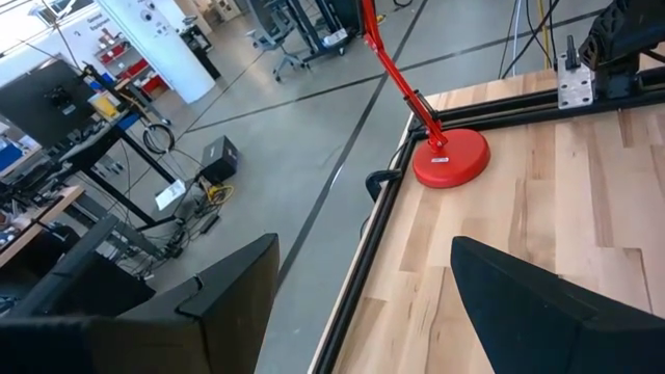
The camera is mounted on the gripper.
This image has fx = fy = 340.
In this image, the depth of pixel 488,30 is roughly 279 centimeters.
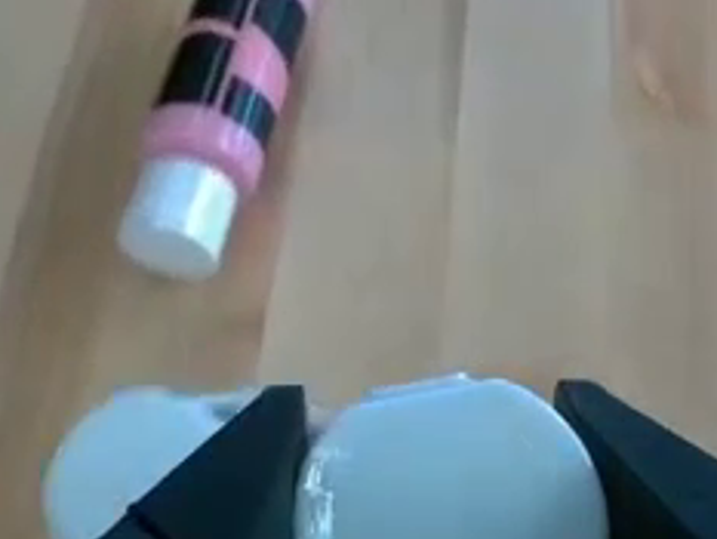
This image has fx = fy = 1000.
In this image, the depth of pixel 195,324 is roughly 27 centimeters.
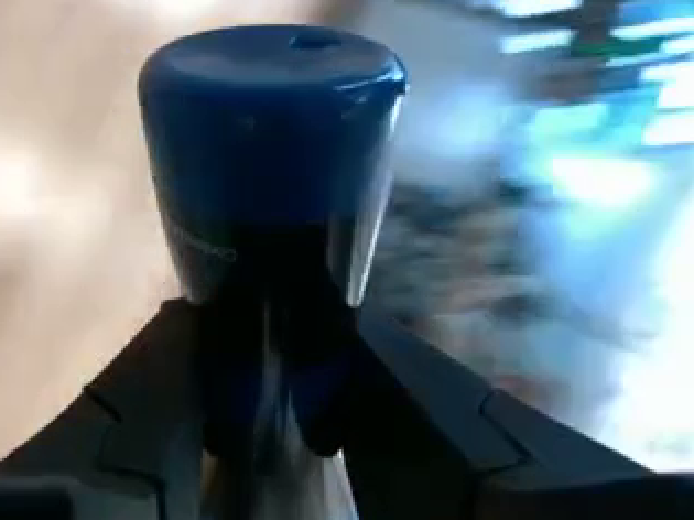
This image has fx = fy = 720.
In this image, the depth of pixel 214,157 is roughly 8 centimeters.
